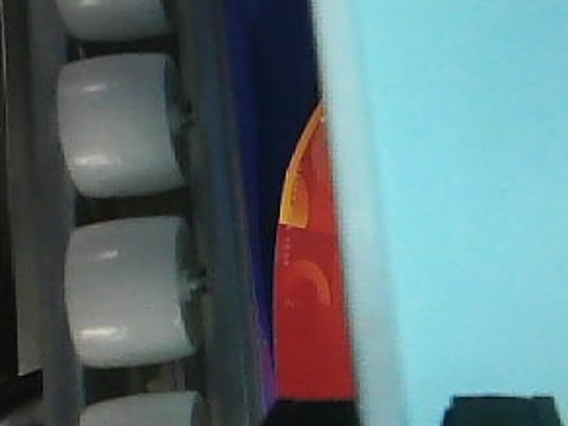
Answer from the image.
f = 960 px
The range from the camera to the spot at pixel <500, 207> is 7.5 in.
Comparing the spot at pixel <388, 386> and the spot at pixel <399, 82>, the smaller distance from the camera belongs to the spot at pixel <388, 386>.
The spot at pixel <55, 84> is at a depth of 9.0 in.
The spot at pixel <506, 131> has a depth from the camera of 7.6 in.
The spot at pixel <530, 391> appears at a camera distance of 7.1 in.
